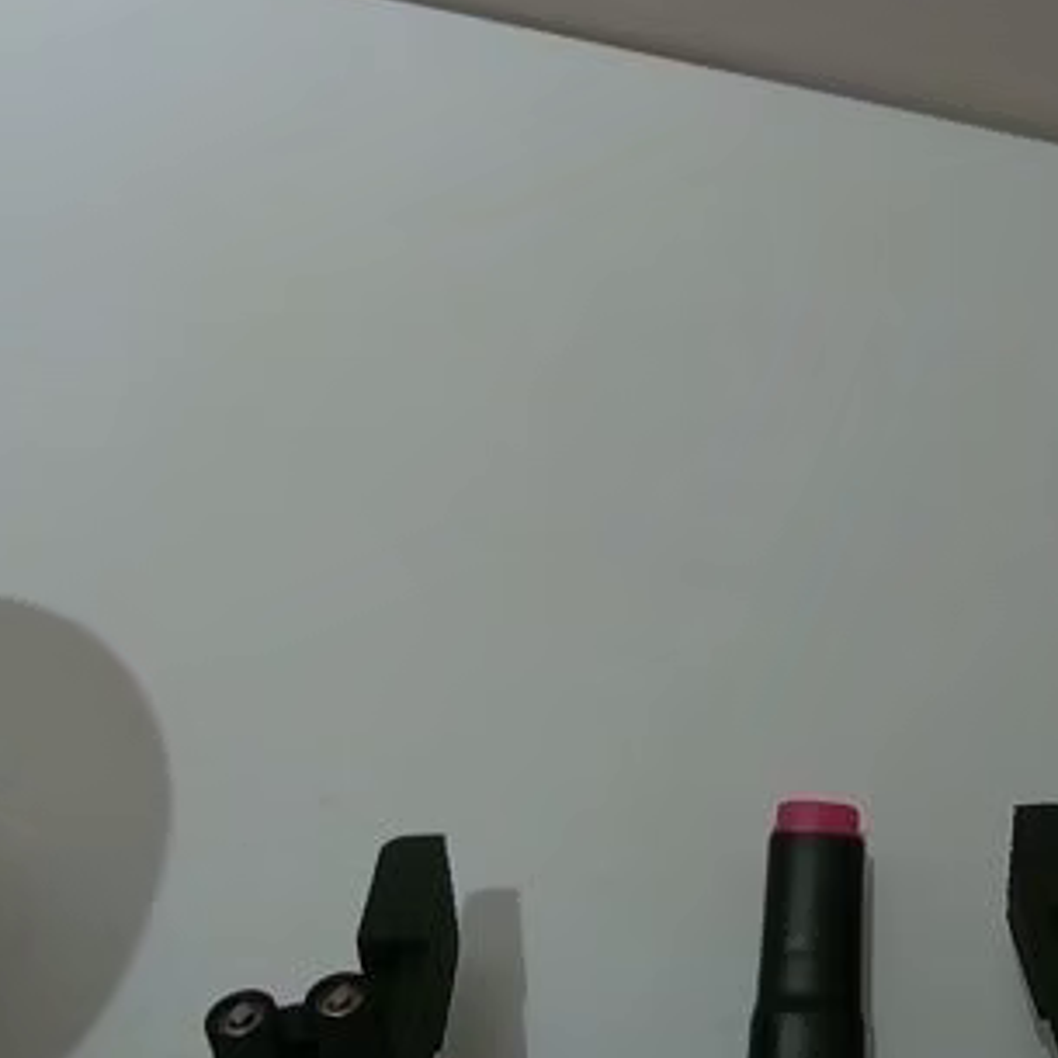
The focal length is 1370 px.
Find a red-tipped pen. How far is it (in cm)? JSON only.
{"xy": [809, 990], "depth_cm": 19.5}
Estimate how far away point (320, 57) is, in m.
0.321
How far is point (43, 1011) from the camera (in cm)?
21.5
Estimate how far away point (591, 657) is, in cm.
24.7
